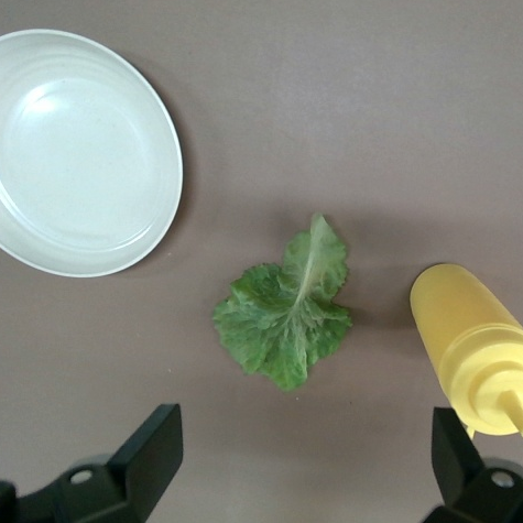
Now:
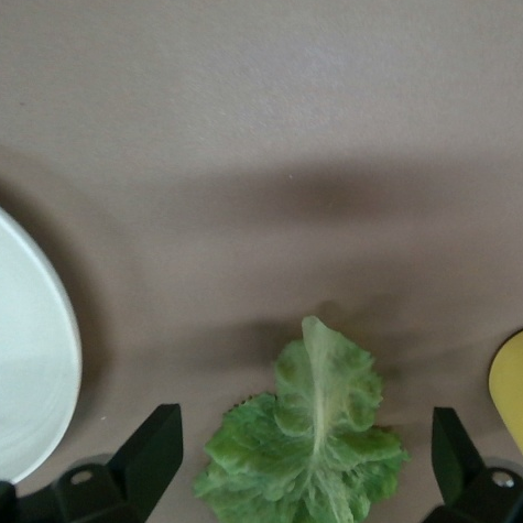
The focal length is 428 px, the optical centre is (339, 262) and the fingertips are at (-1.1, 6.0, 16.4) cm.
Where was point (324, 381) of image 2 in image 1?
[315, 254]
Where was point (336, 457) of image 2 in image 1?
[308, 309]
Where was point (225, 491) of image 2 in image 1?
[231, 320]
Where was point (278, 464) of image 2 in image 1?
[271, 306]
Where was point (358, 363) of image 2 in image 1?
[337, 251]
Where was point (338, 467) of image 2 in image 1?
[307, 319]
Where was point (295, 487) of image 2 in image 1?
[277, 325]
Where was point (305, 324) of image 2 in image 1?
[314, 216]
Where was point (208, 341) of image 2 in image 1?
[249, 221]
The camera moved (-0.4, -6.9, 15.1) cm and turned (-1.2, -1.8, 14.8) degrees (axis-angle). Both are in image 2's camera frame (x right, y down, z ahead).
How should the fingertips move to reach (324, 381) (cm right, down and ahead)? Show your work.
In image 1: (315, 254)
Lens distortion: small
Without the rotation = (315, 254) rotated by (1.2, 1.8, -14.8) degrees = (326, 250)
Parallax in y = 250 - 381 = -131 px
Pixels from centre = 250 - 262 = -12 px
Depth = (focal length * move down - pixels from centre * move ahead) / parallax = (428 * (-6.9) - (-12) * 15.1) / (-131) = (-2953.2 - (-181.2)) / (-131) = -2772 / (-131) = 21.2 cm
Right of the camera = (x - centre x) * depth / focal length = (324 - 339) * 21.2 / 428 = -0.7 cm
Down from the camera = (y - centre y) * depth / focal length = (381 - 262) * 21.2 / 428 = 5.9 cm
From the fingertips = (right, down, depth) - fingertips = (-0.7, 5.9, 21.2) - (-1.1, 6.0, 16.4) = (0.4, -0.1, 4.8) cm
Would closing now pinch that exact spot? no
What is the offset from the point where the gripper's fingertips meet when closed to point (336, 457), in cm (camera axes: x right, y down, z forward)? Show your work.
In image 1: (308, 309)
Lens distortion: small
Without the rotation = (308, 309) rotated by (1.2, 1.8, -14.8) degrees = (333, 305)
Parallax in y = 305 - 457 = -152 px
Pixels from centre = 305 - 262 = 43 px
Depth = (focal length * move down - pixels from centre * move ahead) / parallax = (428 * (-6.9) - 43 * 15.1) / (-152) = (-2953.2 - 649.3) / (-152) = -3602.5 / (-152) = 23.7 cm
Right of the camera = (x - centre x) * depth / focal length = (336 - 339) * 23.7 / 428 = -0.2 cm
Down from the camera = (y - centre y) * depth / focal length = (457 - 262) * 23.7 / 428 = 10.8 cm
From the fingertips = (right, down, depth) - fingertips = (-0.2, 10.8, 23.7) - (-1.1, 6.0, 16.4) = (0.9, 4.8, 7.3) cm
Would closing now pinch that exact spot? no
